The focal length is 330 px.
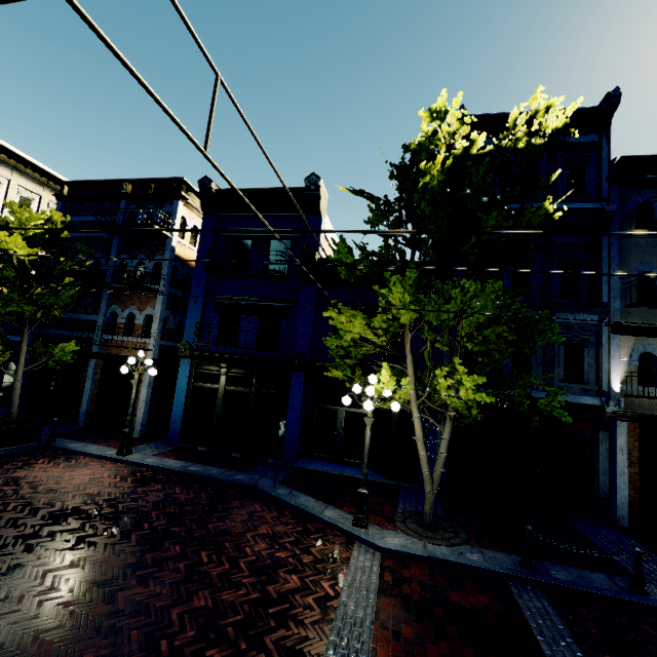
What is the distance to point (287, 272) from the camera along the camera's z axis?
544 inches

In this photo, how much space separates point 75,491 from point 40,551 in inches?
117

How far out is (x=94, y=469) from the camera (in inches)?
406

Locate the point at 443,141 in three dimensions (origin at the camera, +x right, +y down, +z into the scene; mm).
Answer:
(3150, -5111, 8961)

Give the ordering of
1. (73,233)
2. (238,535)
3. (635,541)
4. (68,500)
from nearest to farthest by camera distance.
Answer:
(238,535) → (68,500) → (635,541) → (73,233)

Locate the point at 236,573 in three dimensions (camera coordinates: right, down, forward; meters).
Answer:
(-1.68, 4.49, 6.02)

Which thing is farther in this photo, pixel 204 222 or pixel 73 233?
pixel 73 233

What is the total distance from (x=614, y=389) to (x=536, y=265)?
4.90m

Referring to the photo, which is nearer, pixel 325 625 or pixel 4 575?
pixel 325 625

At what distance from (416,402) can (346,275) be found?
13.1 feet

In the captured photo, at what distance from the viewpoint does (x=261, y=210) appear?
47.8 ft

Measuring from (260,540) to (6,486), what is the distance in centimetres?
702

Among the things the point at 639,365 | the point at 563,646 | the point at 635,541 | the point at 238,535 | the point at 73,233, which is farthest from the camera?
the point at 73,233

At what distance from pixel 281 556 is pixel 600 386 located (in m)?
11.1

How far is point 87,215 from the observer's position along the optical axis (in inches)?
659

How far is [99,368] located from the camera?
50.1 feet

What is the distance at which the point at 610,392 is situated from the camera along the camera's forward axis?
10773 millimetres

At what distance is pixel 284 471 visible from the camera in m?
11.6

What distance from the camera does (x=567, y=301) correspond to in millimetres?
11812

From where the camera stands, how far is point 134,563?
6.01m

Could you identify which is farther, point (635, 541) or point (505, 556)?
point (635, 541)

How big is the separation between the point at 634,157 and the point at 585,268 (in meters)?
4.03

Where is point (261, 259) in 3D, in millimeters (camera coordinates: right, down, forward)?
(-2902, -2991, 14180)
